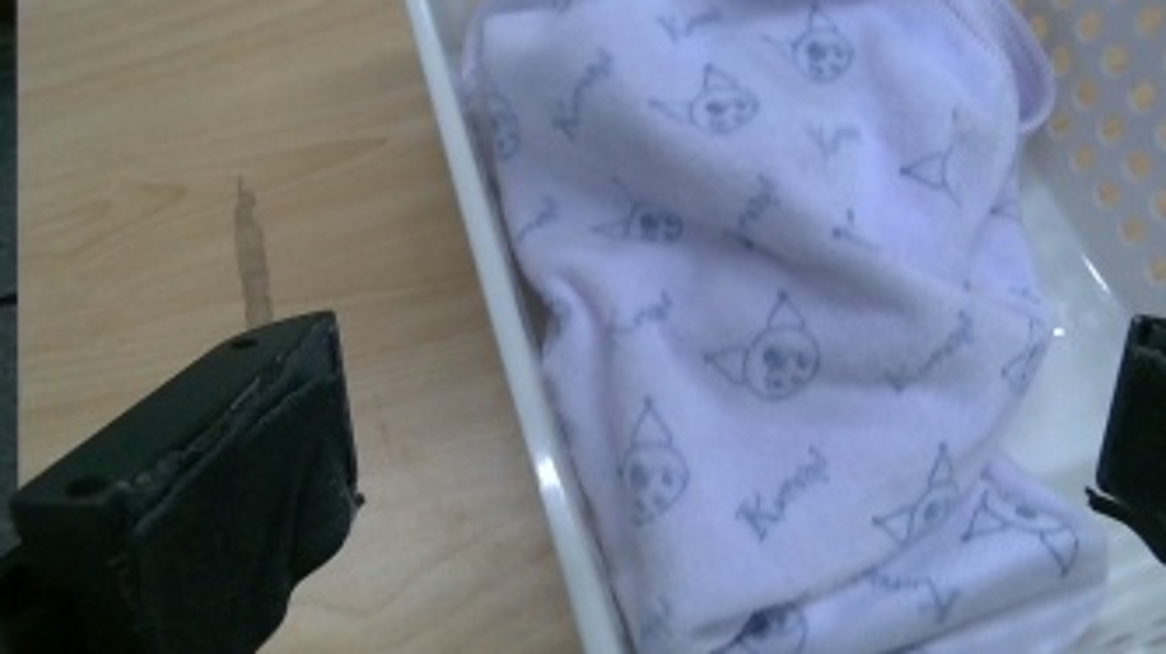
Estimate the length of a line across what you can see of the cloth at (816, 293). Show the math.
Physical span: about 14.6 cm
Edges: (550, 323), (1030, 270)
Apparent span = sqrt((1030 - 550)^2 + (323 - 270)^2) = 483 px
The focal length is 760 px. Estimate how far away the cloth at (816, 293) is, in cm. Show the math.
Distance = focal length * physical span / apparent span = 760 * 14.6 / 483 = 23.0 cm
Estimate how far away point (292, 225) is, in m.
0.259
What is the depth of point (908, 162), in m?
0.212
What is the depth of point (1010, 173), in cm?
24.0
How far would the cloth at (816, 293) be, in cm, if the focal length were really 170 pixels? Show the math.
Distance = focal length * physical span / apparent span = 170 * 14.6 / 483 = 5.1 cm
